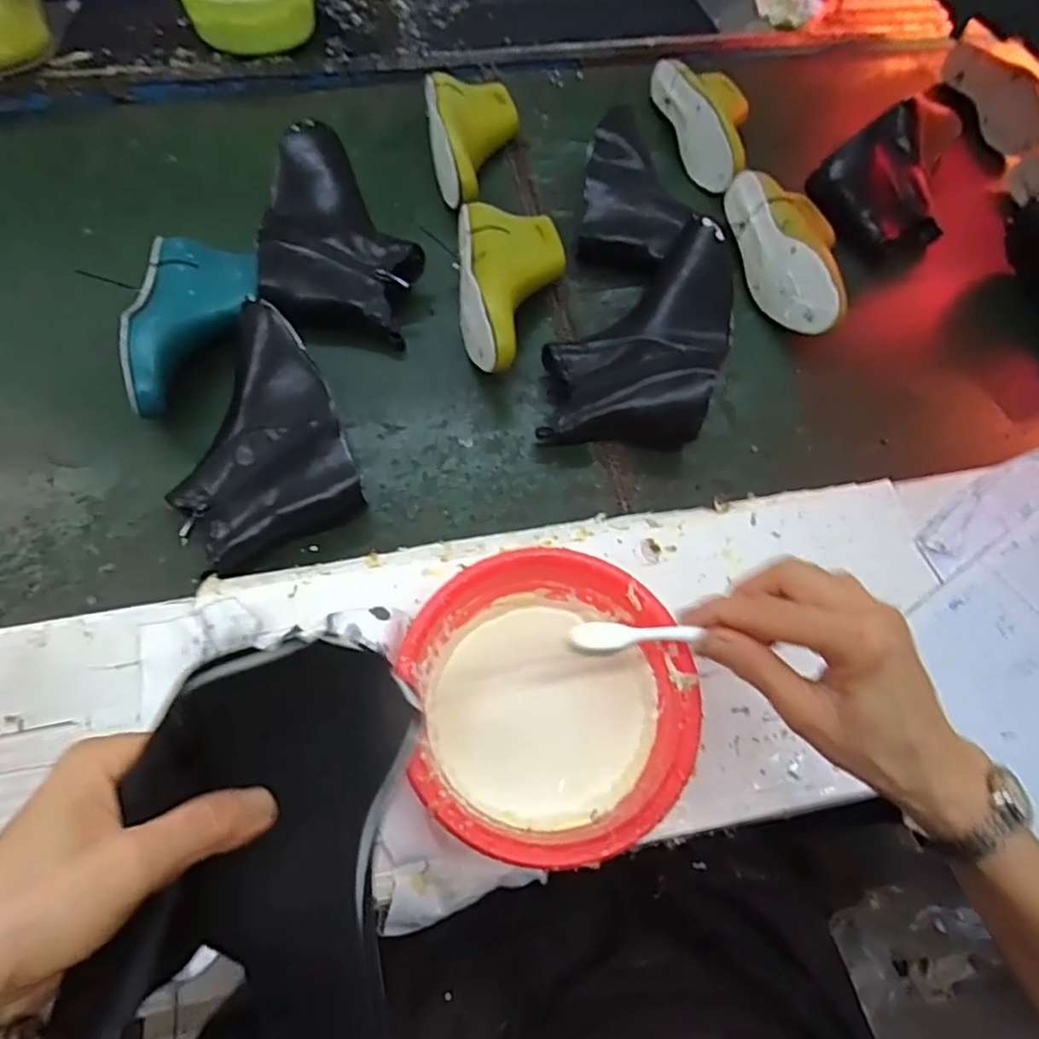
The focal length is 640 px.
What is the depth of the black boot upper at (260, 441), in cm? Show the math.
Opposite edges: (247, 303), (356, 514)
Actual span ≈ 21.1 cm
Span in pixels = √((356 - 247)² + (514 - 303)²) = 237 px
Depth = focal length · actual span / span in pixels = 640 · 21.1 / 237 = 57.0 cm
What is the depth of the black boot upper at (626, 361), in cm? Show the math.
Opposite edges: (691, 219), (691, 441)
Actual span ≈ 21.8 cm
Span in pixels = 441 - 219 = 222 px
Depth = focal length · actual span / span in pixels = 640 · 21.8 / 222 = 62.8 cm
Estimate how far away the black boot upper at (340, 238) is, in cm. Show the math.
Opposite edges: (334, 130), (288, 318)
Actual span ≈ 20.9 cm
Span in pixels = √((334 - 288)² + (318 - 130)²) = 194 px
Depth = focal length · actual span / span in pixels = 640 · 20.9 / 194 = 68.9 cm
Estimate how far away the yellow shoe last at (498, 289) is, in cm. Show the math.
Opposite edges: (491, 204), (494, 373)
Actual span ≈ 17.4 cm
Span in pixels = √((494 - 491)² + (373 - 204)²) = 169 px
Depth = focal length · actual span / span in pixels = 640 · 17.4 / 169 = 65.9 cm
